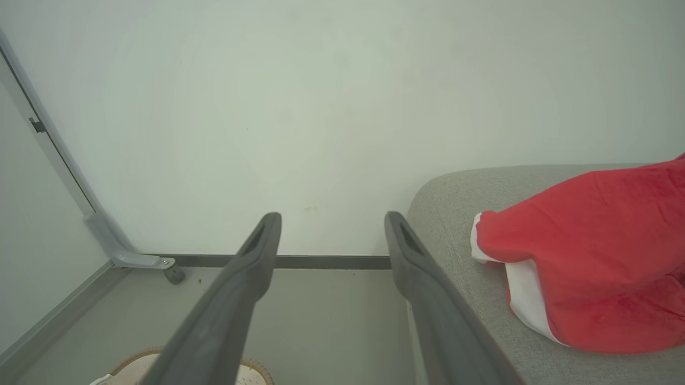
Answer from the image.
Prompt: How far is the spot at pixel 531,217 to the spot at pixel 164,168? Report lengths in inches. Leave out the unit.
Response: 29.9

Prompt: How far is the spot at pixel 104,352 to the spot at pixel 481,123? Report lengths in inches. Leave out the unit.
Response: 39.6

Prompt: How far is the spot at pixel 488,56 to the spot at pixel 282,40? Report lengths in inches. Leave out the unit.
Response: 14.6

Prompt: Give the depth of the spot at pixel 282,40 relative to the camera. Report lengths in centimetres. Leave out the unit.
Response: 46.8

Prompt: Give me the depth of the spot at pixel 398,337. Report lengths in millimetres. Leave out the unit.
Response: 578

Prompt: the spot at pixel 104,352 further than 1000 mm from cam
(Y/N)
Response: N

